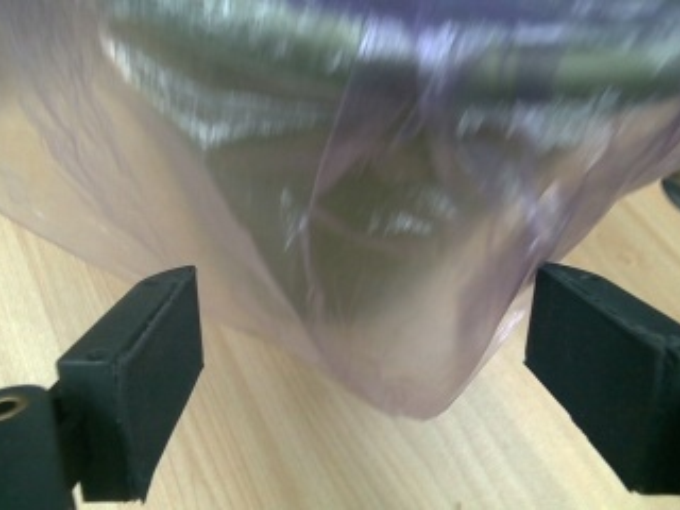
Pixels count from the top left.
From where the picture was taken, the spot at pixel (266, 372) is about 0.245 metres away.
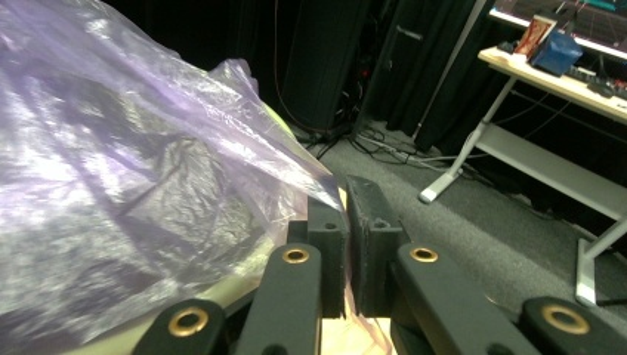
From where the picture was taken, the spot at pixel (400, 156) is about 1.927 metres away.
